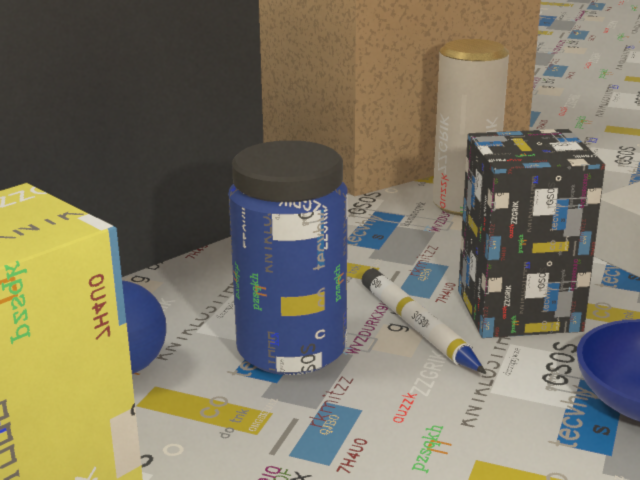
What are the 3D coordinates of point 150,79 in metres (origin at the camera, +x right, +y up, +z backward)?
(-0.115, 0.109, -0.666)

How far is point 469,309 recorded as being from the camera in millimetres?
649

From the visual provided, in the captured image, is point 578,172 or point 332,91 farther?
point 332,91

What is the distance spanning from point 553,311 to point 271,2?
0.408 m

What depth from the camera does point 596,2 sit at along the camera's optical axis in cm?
152.8

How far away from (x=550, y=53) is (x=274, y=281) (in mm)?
812

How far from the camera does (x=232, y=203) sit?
554 millimetres

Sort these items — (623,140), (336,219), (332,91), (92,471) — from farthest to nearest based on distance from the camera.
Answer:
(623,140)
(332,91)
(336,219)
(92,471)

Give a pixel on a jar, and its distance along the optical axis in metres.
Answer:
(289, 255), 0.546 metres

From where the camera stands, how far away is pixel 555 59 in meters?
1.227

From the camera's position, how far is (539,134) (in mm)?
625

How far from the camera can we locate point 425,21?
80.8 centimetres

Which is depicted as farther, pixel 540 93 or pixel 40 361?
pixel 540 93

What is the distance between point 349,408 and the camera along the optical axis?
1.823 ft

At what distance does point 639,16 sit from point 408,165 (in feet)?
2.463

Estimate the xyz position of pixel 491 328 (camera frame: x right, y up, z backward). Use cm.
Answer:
(10.8, -5.6, -62.0)

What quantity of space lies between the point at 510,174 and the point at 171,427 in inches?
9.55

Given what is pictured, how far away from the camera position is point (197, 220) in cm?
73.4

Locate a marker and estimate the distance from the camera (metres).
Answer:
[422, 320], 0.619 metres
